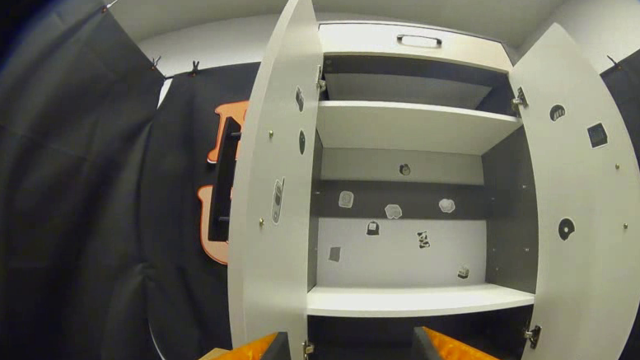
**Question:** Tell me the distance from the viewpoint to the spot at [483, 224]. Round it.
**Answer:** 24 in

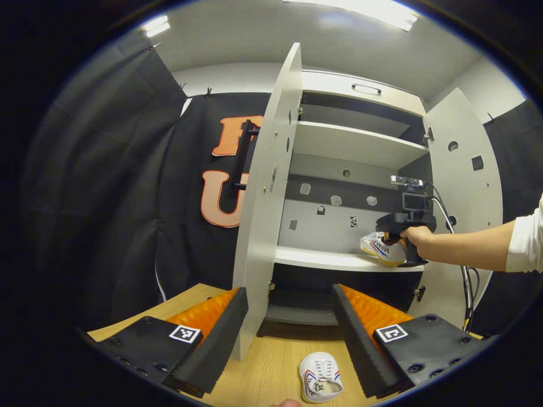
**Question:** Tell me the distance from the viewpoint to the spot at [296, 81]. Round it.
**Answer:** 14 in

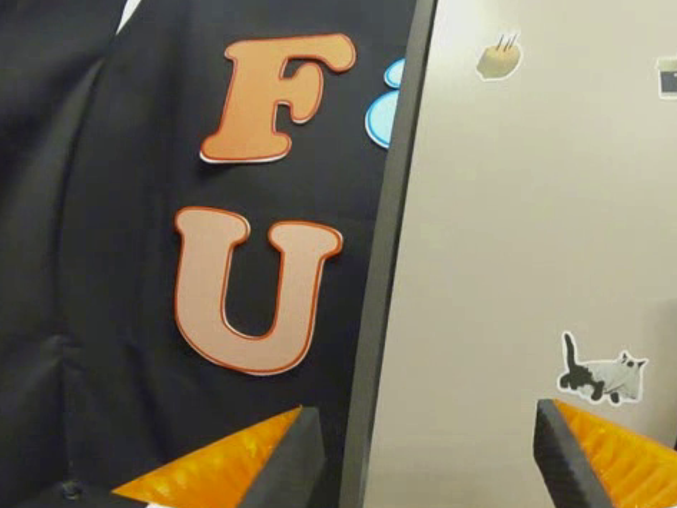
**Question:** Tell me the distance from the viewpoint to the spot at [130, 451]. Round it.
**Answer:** 33 in

